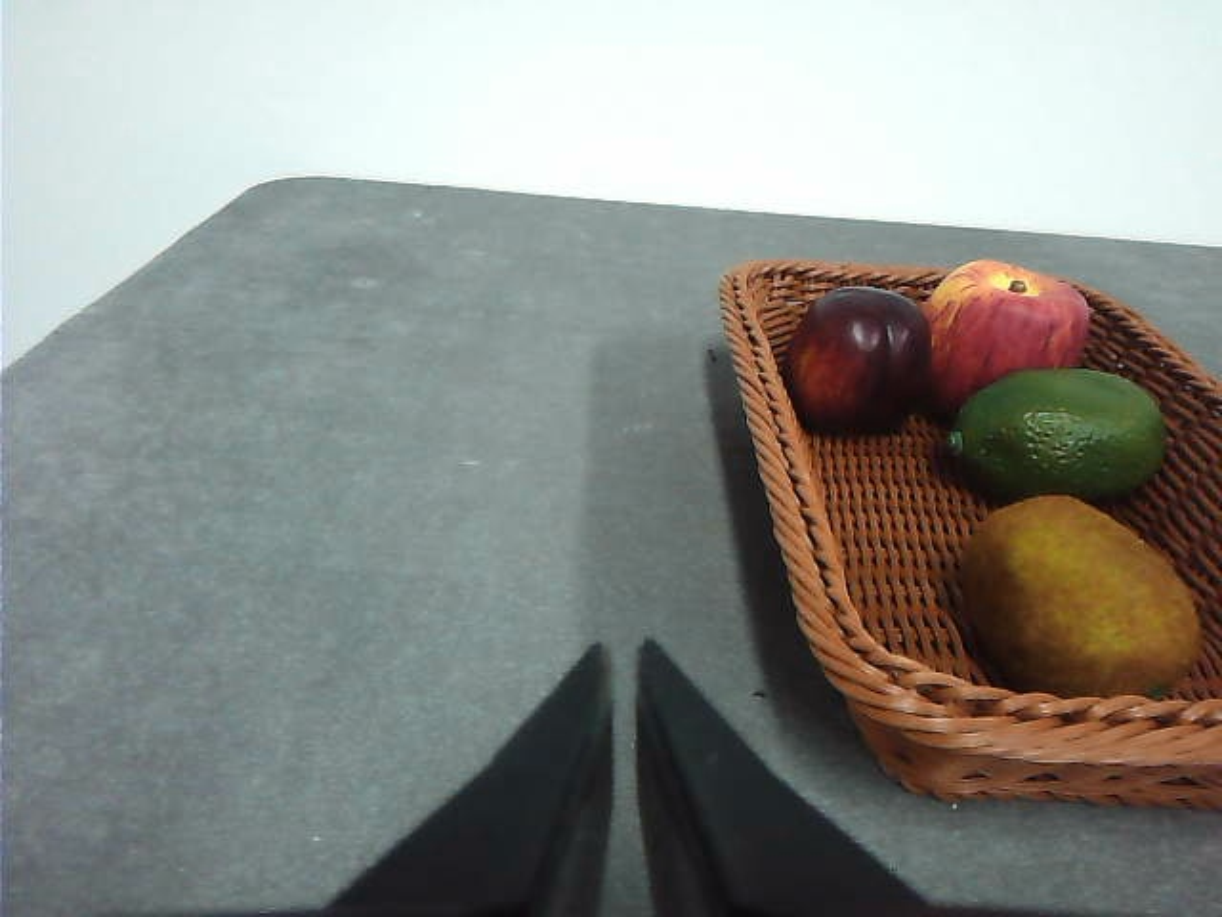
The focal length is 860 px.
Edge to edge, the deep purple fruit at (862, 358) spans 0.061 metres.
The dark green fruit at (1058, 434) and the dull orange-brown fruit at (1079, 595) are 0.101 metres apart.
